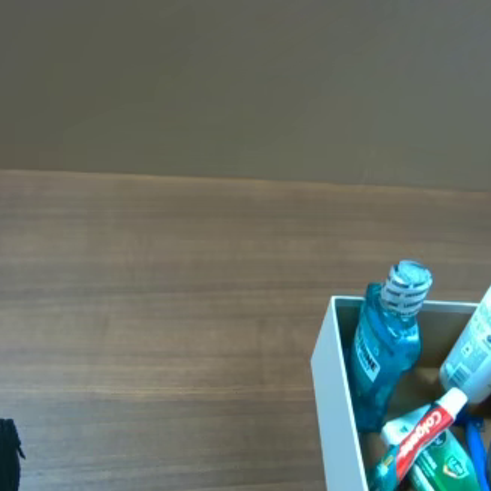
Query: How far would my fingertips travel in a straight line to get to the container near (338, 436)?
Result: 312 mm
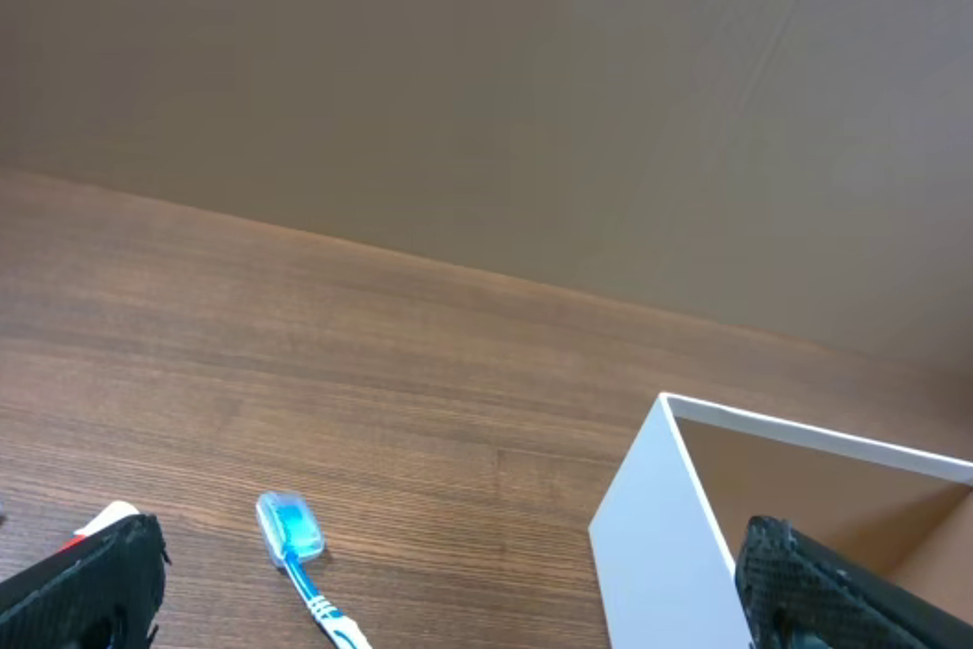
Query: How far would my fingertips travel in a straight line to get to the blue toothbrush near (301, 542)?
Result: 208 mm
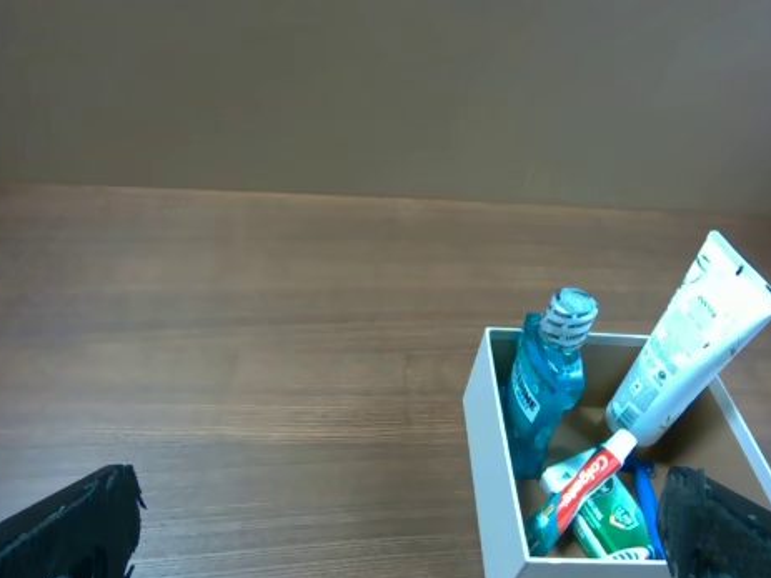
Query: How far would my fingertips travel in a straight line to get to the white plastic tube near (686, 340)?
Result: 361 mm
